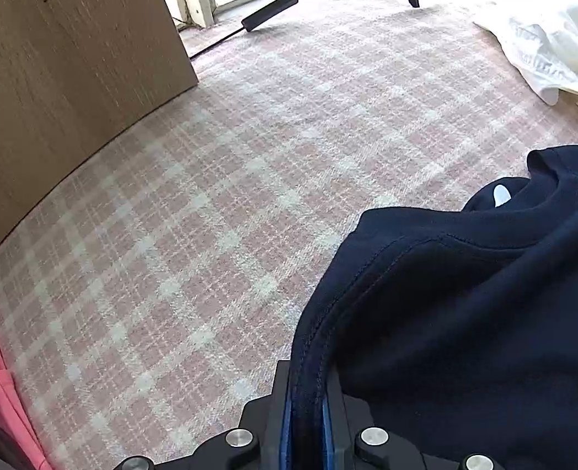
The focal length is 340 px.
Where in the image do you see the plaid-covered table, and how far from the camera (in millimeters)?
(203, 184), 237 millimeters

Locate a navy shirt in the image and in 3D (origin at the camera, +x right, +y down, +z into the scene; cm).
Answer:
(504, 321), at (10.5, 4.0, 13.7)

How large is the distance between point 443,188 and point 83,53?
0.948 feet

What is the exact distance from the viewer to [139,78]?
244 millimetres

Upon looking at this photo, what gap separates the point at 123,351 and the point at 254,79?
0.248 m

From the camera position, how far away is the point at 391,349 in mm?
128

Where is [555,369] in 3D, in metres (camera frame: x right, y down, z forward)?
(0.140, 0.066, 0.127)

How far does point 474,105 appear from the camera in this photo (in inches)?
10.23

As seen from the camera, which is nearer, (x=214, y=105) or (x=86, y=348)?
(x=86, y=348)

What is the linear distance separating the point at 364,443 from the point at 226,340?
0.430 ft

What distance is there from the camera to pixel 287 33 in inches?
12.80

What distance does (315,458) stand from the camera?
0.086 meters

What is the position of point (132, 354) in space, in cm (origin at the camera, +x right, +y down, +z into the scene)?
(-9.9, 7.1, 18.6)

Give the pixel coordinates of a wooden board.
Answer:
(10, 74)

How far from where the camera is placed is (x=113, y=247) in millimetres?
221

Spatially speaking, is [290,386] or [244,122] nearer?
[290,386]

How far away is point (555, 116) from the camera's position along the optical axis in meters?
0.255

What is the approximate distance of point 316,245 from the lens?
208mm

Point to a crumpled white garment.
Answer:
(561, 55)

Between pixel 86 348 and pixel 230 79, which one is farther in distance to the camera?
pixel 230 79

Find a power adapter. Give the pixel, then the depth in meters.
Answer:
[268,12], 0.326 meters

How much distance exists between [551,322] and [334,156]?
0.586 ft
